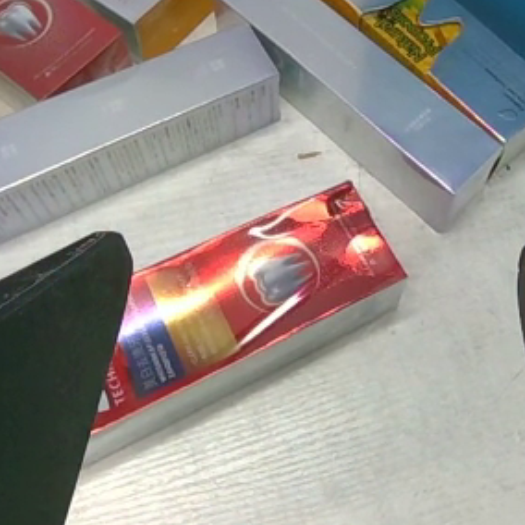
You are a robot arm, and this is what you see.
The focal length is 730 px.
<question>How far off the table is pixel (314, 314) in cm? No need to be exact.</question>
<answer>4</answer>
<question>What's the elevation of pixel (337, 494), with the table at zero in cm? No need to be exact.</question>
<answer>0</answer>
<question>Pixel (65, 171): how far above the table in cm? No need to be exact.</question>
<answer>4</answer>
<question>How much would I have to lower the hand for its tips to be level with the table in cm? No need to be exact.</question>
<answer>19</answer>
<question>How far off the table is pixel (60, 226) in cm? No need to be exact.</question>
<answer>0</answer>
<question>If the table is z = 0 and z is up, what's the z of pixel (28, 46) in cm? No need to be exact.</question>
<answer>4</answer>
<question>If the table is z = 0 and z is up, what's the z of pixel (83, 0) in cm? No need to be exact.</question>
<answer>3</answer>
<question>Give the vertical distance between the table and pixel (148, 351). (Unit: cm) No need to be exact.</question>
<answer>4</answer>
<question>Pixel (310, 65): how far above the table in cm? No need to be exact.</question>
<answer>4</answer>
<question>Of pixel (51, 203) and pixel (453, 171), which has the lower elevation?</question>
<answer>pixel (51, 203)</answer>
